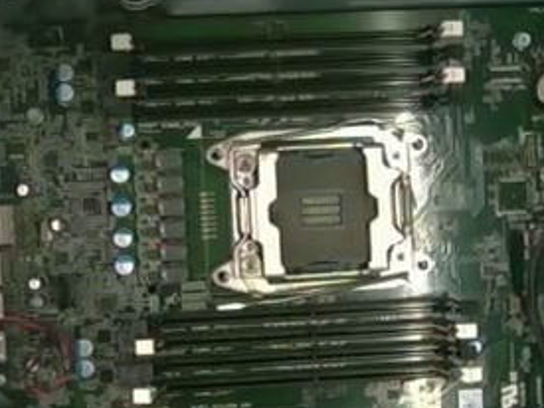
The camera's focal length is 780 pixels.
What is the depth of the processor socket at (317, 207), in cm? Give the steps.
Actual size ≈ 8.3 cm
Opposite edges: (232, 216), (411, 198)
Size in pixels = √((411 - 232)² + (216 - 198)²) = 180 px
Depth = focal length × actual size / size in pixels = 780 × 8.3 / 180 = 36.0 cm
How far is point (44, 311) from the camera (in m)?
0.358
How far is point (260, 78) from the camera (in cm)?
35.7
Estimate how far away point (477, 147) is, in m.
0.363
